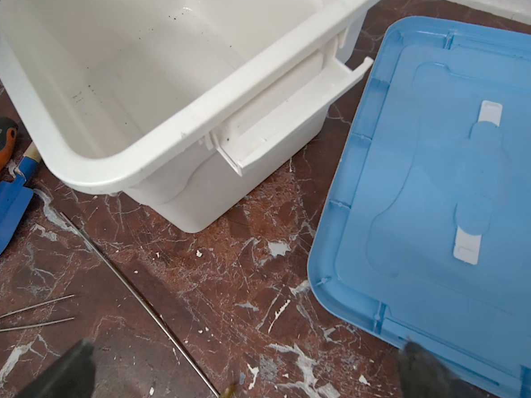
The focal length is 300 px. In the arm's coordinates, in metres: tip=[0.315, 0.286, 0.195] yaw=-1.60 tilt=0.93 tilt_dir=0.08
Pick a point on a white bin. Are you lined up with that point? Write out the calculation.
White bin: pixel (289, 56)
Where the gripper would land if it went straight down: (270, 346)
Offset right in the picture ≈ 0.025 m
Offset up in the picture ≈ 0.135 m
Picture right, in the arm's axes = (cos(yaw), sin(yaw)) = (cos(-1.60), sin(-1.60)) = (-0.029, -1.000)
Picture up, in the arm's axes = (-sin(yaw), cos(yaw)) = (1.000, -0.029)
Move = offset right * picture right + offset up * picture up = 0.025 * (-0.029, -1.000) + 0.135 * (1.000, -0.029) = (0.134, -0.029) m
Target = tip + move = (0.315, 0.286) + (0.134, -0.029) = (0.449, 0.257) m
Length of the move = sqrt(0.134^2 + (-0.029)^2) = 0.137 m
Lined up (within 0.02 m)? 0.137 >= 0.02, so no
